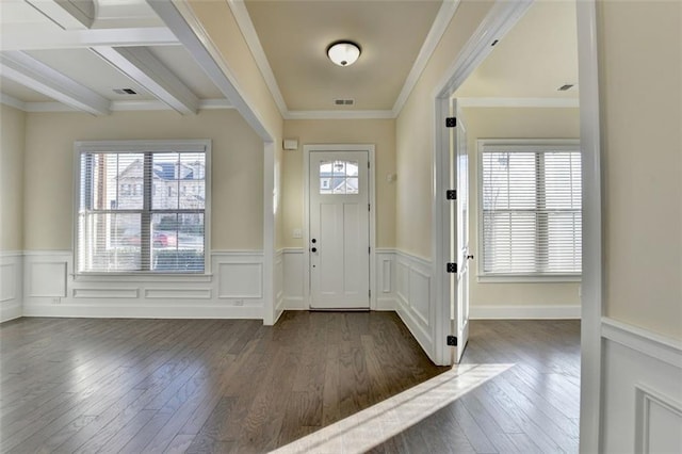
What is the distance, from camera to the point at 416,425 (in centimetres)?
193

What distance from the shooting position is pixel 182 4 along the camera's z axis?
160cm

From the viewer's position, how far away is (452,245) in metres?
2.76

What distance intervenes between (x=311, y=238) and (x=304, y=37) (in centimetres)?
257

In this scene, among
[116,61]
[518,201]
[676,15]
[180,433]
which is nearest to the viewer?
[676,15]

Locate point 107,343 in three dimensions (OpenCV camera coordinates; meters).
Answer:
(-2.45, 1.22, 3.32)

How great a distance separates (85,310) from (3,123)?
8.65 ft

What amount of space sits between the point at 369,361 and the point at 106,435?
192 centimetres

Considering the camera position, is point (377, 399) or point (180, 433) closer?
point (180, 433)

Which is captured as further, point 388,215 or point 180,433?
point 388,215

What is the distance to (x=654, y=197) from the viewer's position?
93 cm

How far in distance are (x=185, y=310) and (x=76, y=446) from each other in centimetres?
259

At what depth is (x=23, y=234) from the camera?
434 cm

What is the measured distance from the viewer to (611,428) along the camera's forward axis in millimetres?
1079

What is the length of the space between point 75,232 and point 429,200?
467 centimetres

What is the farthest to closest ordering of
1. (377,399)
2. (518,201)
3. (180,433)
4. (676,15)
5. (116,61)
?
1. (518,201)
2. (116,61)
3. (377,399)
4. (180,433)
5. (676,15)

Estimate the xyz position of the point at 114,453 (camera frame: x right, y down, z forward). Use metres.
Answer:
(-1.23, 1.23, 1.72)

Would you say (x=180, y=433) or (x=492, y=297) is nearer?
(x=180, y=433)

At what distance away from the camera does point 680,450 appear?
0.88 m

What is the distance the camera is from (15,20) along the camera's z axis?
256 cm

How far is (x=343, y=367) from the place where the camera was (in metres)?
2.75

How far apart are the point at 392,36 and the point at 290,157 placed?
229 cm

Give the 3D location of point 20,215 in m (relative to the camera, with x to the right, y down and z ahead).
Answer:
(-4.37, -0.15, 4.32)
